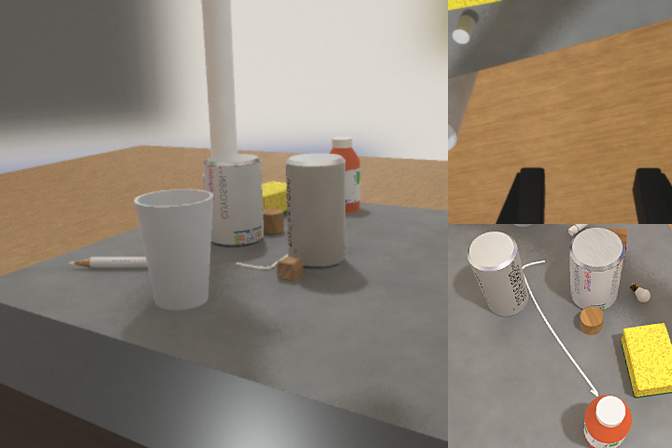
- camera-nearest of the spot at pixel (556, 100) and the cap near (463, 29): the cap near (463, 29)
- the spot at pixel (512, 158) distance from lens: 1.7m
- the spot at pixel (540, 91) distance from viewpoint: 1.5m
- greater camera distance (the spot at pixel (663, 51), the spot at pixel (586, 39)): the spot at pixel (663, 51)
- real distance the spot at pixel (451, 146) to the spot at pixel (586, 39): 0.3m
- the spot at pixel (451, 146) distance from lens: 0.6m
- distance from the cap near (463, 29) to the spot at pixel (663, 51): 1.0m
